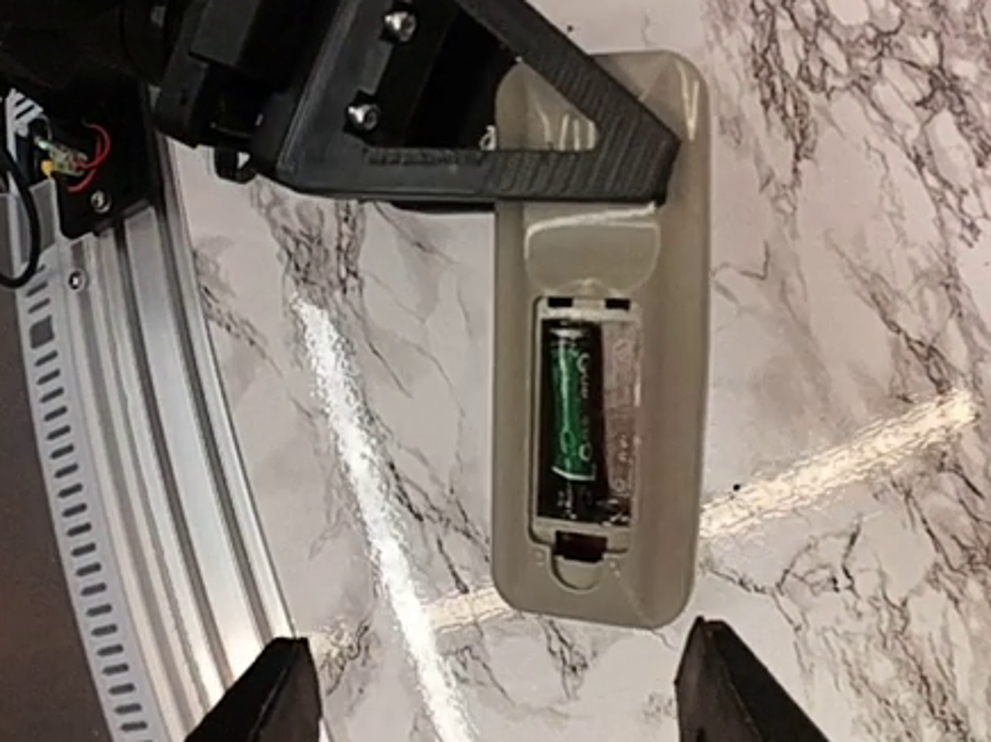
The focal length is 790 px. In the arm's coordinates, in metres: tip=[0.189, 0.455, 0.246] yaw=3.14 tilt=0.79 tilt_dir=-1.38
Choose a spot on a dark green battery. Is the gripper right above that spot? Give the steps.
Dark green battery: at (572, 342)
Going straight down, the gripper lands at: (561, 599)
Offset right in the image ~ 0.006 m
Offset up in the image ~ 0.058 m
Image right, in the arm's axes = (cos(yaw), sin(yaw)) = (cos(3.14), sin(3.14)) = (-1.000, 0.002)
Image up, in the arm's axes = (-sin(yaw), cos(yaw)) = (-0.002, -1.000)
Move = offset right * image right + offset up * image up = 0.006 * (-1.000, 0.002) + 0.058 * (-0.002, -1.000) = (-0.006, -0.058) m
Goal = tip + move = (0.189, 0.455) + (-0.006, -0.058) = (0.183, 0.397) m
Length of the move = sqrt((-0.006)**2 + (-0.058)**2) = 0.058 m
Lined up (within 0.02 m)? 0.058 >= 0.02, so no
